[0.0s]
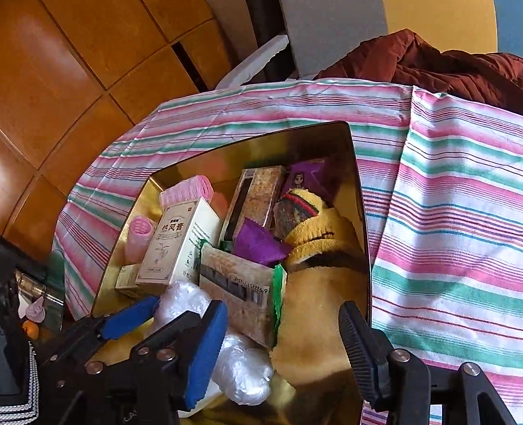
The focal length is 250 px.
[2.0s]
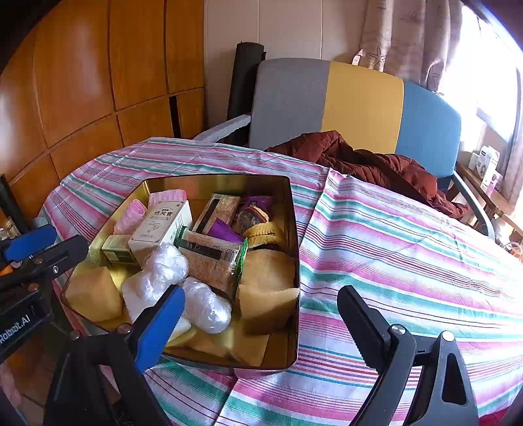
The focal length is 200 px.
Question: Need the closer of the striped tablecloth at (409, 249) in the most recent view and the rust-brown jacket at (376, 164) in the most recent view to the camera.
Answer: the striped tablecloth

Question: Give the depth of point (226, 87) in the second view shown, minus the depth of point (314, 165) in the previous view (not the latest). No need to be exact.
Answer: 907 mm

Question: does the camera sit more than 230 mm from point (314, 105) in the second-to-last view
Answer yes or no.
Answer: yes

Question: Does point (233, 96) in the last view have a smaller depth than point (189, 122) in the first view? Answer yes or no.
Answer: no

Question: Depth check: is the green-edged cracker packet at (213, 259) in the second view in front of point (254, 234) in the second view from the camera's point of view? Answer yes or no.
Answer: yes

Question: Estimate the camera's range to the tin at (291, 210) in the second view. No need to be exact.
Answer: 256 mm

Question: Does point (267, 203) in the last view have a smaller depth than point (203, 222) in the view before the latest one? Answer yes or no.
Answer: no

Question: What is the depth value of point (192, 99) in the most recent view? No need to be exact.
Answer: 1117 mm

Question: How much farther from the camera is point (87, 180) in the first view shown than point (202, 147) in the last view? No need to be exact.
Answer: 110 mm

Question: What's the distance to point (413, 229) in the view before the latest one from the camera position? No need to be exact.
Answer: 198 mm

